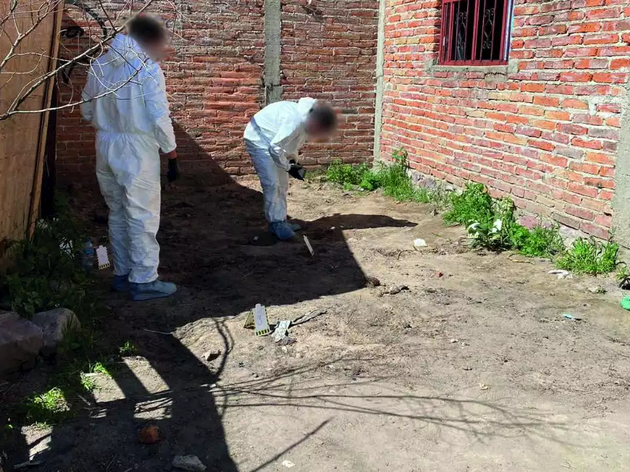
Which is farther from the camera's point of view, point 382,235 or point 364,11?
point 364,11

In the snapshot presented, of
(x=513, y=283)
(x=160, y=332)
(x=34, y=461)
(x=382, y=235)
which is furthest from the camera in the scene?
(x=382, y=235)

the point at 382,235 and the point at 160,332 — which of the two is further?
the point at 382,235

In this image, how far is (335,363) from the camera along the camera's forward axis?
375 cm

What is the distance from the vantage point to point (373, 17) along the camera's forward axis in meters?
9.05

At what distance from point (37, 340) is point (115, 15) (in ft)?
16.7

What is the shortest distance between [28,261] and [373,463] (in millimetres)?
2864

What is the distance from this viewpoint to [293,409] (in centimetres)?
322

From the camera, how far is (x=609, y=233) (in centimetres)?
522

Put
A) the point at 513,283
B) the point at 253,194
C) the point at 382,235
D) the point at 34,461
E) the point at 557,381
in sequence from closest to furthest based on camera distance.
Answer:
1. the point at 34,461
2. the point at 557,381
3. the point at 513,283
4. the point at 382,235
5. the point at 253,194

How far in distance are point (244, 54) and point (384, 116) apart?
2.17 m

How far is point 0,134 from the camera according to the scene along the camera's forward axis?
3705 mm

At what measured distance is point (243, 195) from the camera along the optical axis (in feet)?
27.9

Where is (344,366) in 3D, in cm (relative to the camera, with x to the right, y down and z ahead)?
(17, 76, 370)

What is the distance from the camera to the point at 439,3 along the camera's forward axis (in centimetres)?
753

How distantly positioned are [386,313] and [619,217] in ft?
7.05

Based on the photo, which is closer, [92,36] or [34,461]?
[34,461]

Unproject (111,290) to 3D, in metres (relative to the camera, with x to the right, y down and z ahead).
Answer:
(-1.61, 0.43, 5.00)

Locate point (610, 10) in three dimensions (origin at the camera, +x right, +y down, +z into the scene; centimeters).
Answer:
(236, -181, 506)

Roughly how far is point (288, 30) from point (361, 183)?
7.72 feet

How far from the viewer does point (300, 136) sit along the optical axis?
20.7 ft

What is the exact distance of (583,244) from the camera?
17.7ft

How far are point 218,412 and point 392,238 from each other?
364cm
